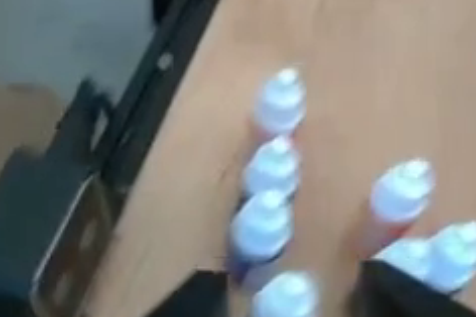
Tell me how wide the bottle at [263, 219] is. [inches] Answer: 0.7
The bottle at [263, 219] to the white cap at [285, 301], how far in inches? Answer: 1.0
